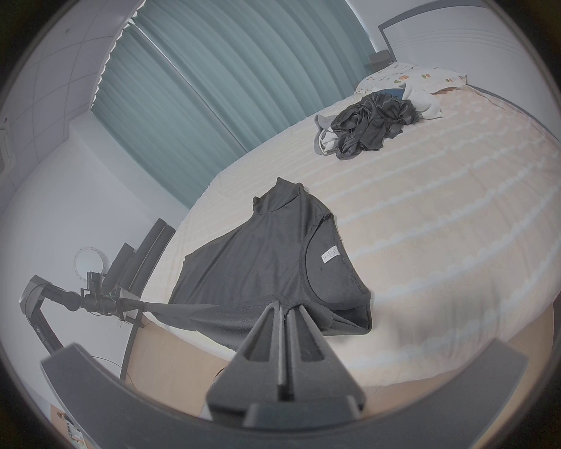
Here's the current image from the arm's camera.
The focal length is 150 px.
estimated depth of the point at (391,112):
13.2 in
estimated depth of the point at (370,204):
10.4 in
estimated depth of the point at (144,233):
72.7 in
estimated depth of the point at (369,310):
6.3 in
estimated depth of the point at (200,143):
64.5 in
estimated depth of the point at (387,112):
13.3 in
the point at (207,178) range from camera:
81.2 in
line length the point at (200,143) to the point at (207,178):
21.7 in
